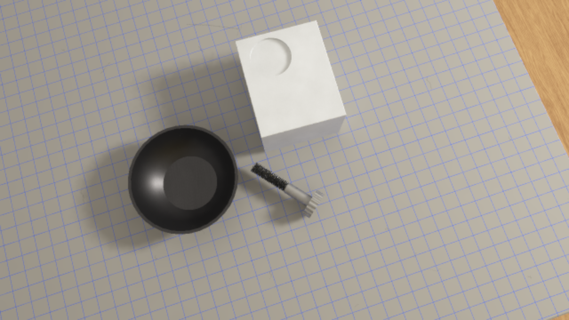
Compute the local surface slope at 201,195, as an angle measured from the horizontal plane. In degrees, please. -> Approximately 0°.
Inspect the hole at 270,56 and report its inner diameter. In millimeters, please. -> Approximately 41 millimetres.
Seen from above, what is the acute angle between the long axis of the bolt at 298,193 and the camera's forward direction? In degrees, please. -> Approximately 54°.
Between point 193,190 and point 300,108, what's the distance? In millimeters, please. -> Approximately 146 millimetres.
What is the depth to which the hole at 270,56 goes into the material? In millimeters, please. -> Approximately 3 millimetres.
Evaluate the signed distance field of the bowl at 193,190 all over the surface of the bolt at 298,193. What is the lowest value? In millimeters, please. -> Approximately 18 millimetres.
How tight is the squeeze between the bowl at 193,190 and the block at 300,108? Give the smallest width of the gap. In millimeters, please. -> Approximately 32 millimetres.
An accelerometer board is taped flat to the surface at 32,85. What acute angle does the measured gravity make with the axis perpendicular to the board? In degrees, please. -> Approximately 0°.
